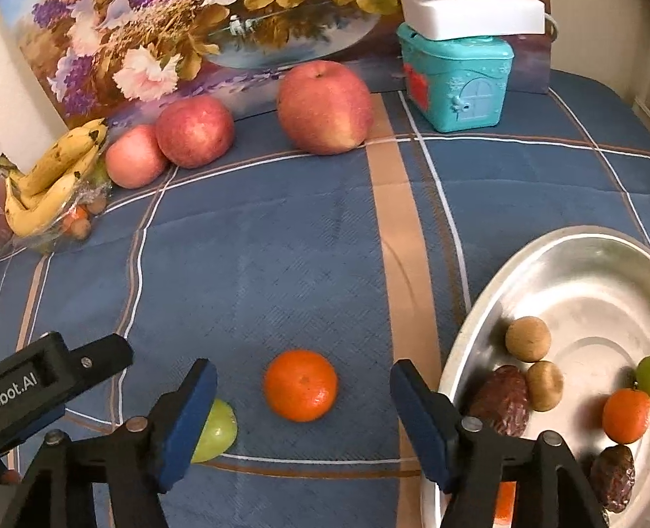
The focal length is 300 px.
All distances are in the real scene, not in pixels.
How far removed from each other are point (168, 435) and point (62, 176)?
0.347m

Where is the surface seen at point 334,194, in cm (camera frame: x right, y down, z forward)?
(0.7, -4.8, 20.5)

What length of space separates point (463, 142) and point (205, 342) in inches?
9.48

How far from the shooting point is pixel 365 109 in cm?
20.3

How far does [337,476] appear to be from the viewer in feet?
0.415

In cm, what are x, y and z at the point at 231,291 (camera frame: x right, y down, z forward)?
(-6.0, 1.7, 18.7)

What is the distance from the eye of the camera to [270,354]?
0.537 ft

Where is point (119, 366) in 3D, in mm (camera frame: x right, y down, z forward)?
(-92, 45, 108)

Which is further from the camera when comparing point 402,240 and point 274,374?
point 402,240

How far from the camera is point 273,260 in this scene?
19.0 cm

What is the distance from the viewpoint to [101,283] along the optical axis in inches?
8.77

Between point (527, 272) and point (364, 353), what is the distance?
9.7cm

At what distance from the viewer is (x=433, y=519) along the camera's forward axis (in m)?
0.084

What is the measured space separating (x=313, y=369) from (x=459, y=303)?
0.086 meters

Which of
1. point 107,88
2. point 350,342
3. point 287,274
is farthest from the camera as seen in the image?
point 107,88

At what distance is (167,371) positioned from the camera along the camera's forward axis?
172 mm

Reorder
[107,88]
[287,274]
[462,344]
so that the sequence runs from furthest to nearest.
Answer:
1. [107,88]
2. [287,274]
3. [462,344]

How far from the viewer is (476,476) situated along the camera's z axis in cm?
5.0

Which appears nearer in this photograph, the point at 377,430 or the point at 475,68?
the point at 377,430

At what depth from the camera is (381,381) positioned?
14.6 cm

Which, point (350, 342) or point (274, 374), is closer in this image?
point (274, 374)

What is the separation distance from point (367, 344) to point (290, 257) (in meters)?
0.072

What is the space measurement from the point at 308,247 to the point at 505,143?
7.28 inches
